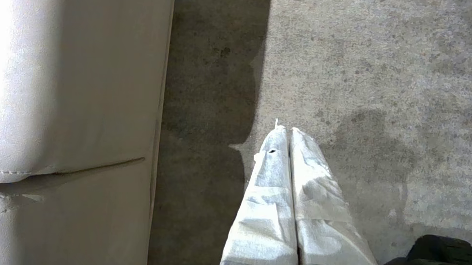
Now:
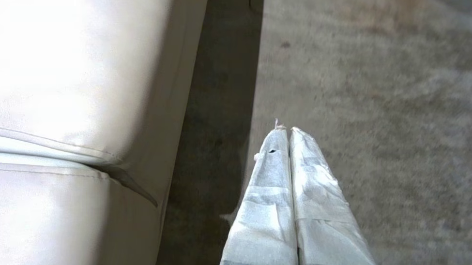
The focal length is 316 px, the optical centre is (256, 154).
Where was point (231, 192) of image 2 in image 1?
[243, 116]
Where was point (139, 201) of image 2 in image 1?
[101, 184]
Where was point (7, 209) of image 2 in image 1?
out of view
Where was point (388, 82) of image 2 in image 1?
out of view
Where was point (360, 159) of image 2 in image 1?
[410, 73]
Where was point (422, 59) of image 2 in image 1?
out of view
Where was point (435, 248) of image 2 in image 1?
out of view
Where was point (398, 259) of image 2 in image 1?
[438, 198]
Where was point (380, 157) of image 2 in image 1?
[438, 71]
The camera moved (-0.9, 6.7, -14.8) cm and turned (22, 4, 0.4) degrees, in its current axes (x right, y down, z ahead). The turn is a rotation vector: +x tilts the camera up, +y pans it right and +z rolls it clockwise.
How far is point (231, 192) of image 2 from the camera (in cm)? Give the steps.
In image 1: (243, 116)
Lens distortion: small
Without the rotation = (243, 116) rotated by (-22, -4, -0.4) degrees = (220, 240)
Parallax in y = 240 - 192 = 48 px
Pixels from centre = 240 - 154 = 86 px
Depth = (focal length × move down - pixels from centre × move ahead) / parallax = (316 × 6.7 - 86 × (-14.8)) / 48 = (2117.2 - (-1272.8)) / 48 = 3390 / 48 = 70.6 cm
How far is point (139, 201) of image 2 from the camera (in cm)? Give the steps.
In image 1: (101, 184)
Lens distortion: small
Without the rotation = (101, 184) rotated by (-22, -4, -0.4) degrees = (51, 324)
Parallax in y = 324 - 201 = 123 px
Pixels from centre = 324 - 154 = 170 px
Depth = (focal length × move down - pixels from centre × move ahead) / parallax = (316 × 6.7 - 170 × (-14.8)) / 123 = (2117.2 - (-2516)) / 123 = 4633.2 / 123 = 37.7 cm
